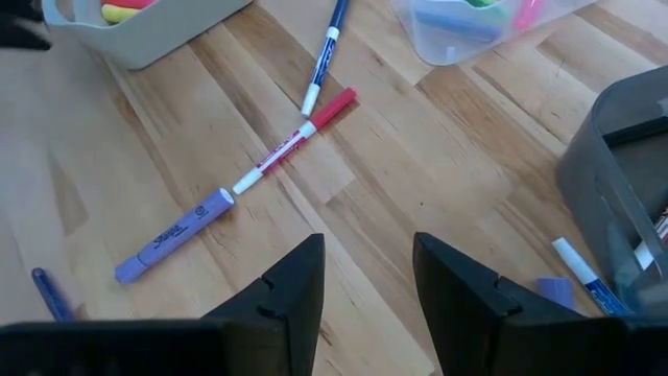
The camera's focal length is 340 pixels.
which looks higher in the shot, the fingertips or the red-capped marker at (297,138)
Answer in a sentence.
The red-capped marker at (297,138) is higher in the shot.
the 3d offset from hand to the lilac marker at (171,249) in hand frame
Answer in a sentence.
My fingers reach the lilac marker at (171,249) once I move 155 mm to the left, 95 mm down and 157 mm forward.
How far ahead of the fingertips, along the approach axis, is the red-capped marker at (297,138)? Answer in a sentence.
In the gripper's forward direction, the gap from the tips to the red-capped marker at (297,138) measures 194 mm.
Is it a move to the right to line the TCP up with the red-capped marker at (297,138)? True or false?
false
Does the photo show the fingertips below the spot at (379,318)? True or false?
False.
